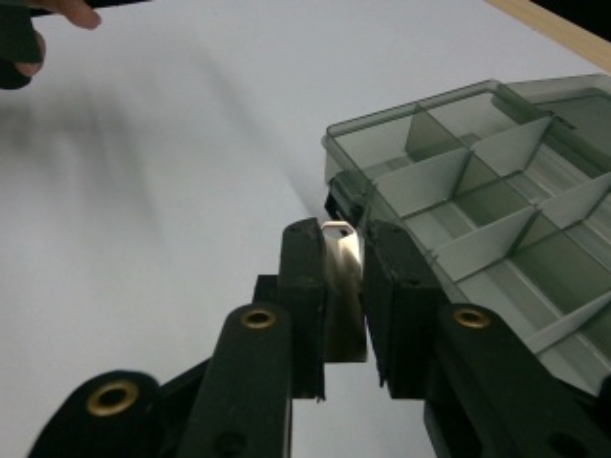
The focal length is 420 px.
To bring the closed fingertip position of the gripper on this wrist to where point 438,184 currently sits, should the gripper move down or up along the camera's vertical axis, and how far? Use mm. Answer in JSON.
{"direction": "up", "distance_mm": 32}

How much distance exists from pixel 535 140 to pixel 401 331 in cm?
22.9

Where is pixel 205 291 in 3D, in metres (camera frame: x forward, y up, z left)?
(0.211, -0.032, 0.051)

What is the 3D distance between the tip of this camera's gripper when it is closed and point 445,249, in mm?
86

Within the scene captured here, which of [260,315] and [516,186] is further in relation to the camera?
[516,186]

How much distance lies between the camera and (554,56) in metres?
0.375

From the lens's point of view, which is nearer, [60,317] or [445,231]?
[60,317]

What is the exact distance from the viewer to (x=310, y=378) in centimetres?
7.2

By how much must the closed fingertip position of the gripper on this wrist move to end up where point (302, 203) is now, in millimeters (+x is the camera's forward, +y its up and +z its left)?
(140, 22, 11)

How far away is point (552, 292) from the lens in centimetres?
20.6

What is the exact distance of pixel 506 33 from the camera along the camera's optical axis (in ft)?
1.317

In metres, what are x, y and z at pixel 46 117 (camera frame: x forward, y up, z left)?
(0.301, 0.081, 0.189)

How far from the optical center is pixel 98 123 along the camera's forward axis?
298mm

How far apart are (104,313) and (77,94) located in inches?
8.03

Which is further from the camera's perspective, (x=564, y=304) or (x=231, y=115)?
(x=231, y=115)

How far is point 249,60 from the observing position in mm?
359

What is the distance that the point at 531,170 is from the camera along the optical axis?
27.1cm

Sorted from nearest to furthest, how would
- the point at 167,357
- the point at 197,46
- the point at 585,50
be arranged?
the point at 167,357, the point at 197,46, the point at 585,50

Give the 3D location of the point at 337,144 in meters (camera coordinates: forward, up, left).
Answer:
(0.223, 0.046, -0.017)

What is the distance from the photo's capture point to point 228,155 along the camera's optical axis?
27.9cm

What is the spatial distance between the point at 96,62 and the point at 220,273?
25.2cm

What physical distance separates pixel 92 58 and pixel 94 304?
250 millimetres

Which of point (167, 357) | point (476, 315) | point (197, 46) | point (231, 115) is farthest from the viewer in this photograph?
point (197, 46)

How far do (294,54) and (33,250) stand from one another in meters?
0.259

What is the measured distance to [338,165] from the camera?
0.225 metres

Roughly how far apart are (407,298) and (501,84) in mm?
248

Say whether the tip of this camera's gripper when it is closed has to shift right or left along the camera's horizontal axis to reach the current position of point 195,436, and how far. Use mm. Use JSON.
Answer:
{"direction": "left", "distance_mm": 21}
